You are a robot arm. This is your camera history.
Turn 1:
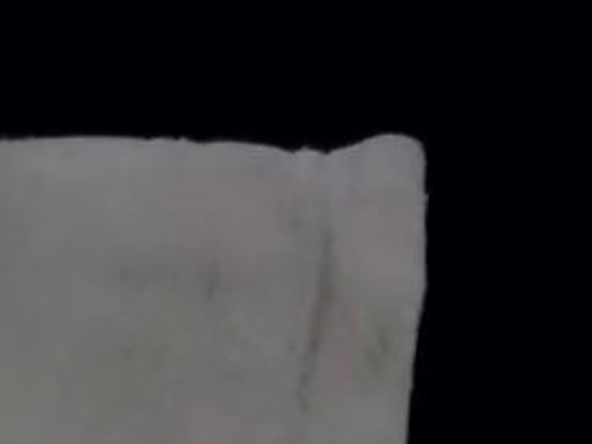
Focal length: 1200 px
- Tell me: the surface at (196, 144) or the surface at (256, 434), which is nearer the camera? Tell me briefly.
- The surface at (256, 434) is nearer the lens.
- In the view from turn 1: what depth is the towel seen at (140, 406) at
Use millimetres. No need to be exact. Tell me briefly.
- That's 211 mm.
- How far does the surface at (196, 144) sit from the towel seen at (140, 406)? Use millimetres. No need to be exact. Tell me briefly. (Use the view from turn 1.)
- It's about 58 mm.
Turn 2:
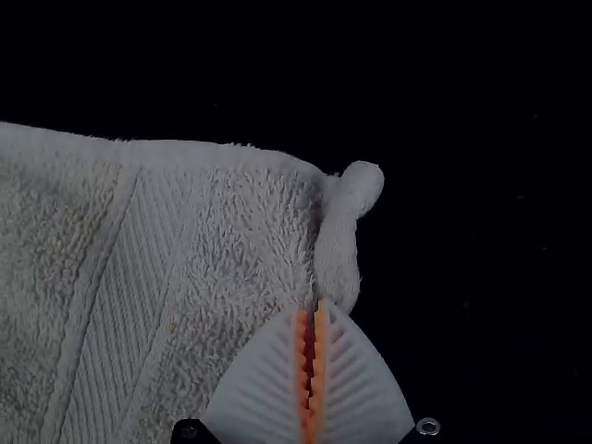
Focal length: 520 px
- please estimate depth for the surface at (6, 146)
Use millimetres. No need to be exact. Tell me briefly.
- The depth is 146 mm.
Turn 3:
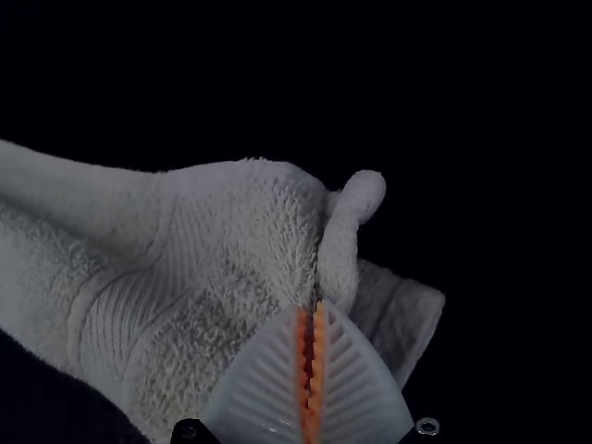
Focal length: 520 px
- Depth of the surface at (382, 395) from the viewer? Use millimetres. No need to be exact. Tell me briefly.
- 97 mm.
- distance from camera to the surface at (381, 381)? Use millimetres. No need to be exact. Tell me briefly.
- Around 99 mm.
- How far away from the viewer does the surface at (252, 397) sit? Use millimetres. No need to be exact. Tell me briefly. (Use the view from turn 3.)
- Maybe 98 mm.
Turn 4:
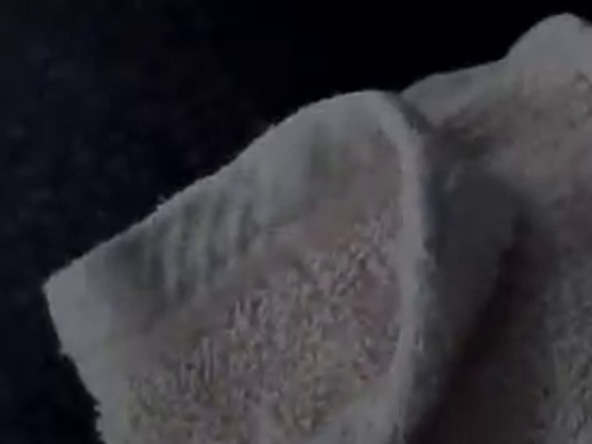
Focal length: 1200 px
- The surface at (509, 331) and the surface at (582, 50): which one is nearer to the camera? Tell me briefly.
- I'd say the surface at (509, 331).
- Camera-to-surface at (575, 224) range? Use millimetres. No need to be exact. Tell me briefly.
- Close to 178 mm.
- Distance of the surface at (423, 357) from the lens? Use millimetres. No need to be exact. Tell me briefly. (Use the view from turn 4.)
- Estimated at 156 mm.
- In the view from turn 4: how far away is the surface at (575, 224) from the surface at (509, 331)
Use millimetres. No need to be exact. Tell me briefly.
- ~26 mm
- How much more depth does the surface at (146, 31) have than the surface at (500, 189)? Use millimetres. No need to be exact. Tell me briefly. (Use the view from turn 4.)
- My estimate is 149 mm.
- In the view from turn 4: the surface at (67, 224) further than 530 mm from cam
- No
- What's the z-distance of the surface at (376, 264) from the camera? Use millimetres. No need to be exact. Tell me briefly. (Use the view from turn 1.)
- Approximately 220 mm.
